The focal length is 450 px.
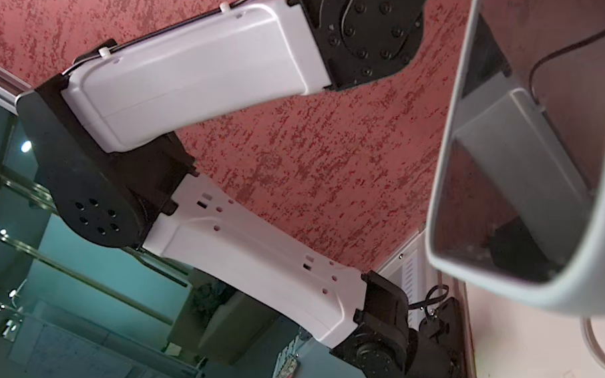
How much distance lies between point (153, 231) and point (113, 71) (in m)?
0.119

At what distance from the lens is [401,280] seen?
2.371 ft

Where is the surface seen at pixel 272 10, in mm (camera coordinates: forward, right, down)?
(278, -14, -95)

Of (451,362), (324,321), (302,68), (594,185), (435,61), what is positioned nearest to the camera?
(594,185)

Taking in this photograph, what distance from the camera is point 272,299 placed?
41.7 centimetres

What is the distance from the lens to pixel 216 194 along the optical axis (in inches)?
16.54

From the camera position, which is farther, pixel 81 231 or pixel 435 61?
pixel 435 61

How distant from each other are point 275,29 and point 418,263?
50.2cm

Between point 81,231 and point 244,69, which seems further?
point 81,231

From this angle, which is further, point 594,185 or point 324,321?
point 324,321

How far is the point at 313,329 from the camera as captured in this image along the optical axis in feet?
1.390

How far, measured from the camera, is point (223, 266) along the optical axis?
406 millimetres

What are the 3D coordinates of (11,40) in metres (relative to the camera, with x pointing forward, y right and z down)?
(0.756, -0.402, -0.192)

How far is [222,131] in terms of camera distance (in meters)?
0.764

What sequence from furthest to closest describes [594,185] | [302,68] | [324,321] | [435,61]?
[435,61], [324,321], [302,68], [594,185]

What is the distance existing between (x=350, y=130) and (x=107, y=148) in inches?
16.13

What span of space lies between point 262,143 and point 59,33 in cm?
30.4

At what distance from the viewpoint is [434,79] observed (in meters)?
0.630

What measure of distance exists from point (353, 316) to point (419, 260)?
1.043 feet

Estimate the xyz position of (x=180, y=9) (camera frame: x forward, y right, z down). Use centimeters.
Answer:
(66.5, -15.3, -22.0)

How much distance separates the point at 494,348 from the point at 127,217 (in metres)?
0.367

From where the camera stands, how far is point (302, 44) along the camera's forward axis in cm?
28.0

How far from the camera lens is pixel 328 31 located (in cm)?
26.9
